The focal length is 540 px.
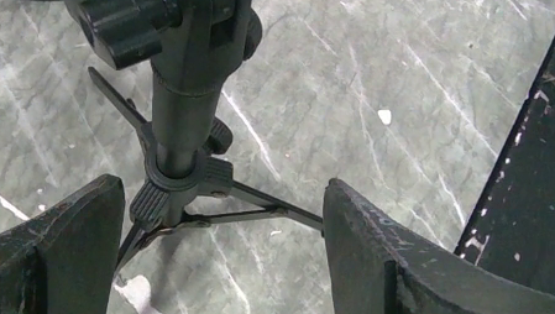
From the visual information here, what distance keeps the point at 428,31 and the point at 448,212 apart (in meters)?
0.126

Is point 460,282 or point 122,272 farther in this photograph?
point 122,272

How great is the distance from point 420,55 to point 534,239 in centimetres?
13.2

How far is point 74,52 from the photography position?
300 mm

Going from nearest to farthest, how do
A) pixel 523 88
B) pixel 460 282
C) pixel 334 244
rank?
pixel 460 282 < pixel 334 244 < pixel 523 88

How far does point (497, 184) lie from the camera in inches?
13.04

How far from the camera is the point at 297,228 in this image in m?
0.293

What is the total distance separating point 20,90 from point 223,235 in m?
0.137

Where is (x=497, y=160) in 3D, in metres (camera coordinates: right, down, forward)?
(0.136, 0.001, 0.339)

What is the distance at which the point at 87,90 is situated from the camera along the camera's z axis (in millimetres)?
294

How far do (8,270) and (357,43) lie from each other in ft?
0.973

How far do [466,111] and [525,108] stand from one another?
4.6 cm

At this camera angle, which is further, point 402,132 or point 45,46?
point 402,132

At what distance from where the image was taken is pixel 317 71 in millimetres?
333

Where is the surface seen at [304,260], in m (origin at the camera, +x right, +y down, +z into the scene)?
(0.014, 0.054, 0.288)

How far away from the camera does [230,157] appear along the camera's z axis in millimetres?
299

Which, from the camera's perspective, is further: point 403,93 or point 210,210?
point 403,93

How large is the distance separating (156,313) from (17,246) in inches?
7.15

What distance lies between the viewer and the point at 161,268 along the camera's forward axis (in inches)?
10.61

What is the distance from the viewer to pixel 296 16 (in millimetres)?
345

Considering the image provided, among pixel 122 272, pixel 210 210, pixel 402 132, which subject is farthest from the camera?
pixel 402 132

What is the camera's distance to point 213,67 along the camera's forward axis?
0.140 metres

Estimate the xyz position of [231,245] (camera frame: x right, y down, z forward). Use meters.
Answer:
(-0.024, 0.046, 0.282)
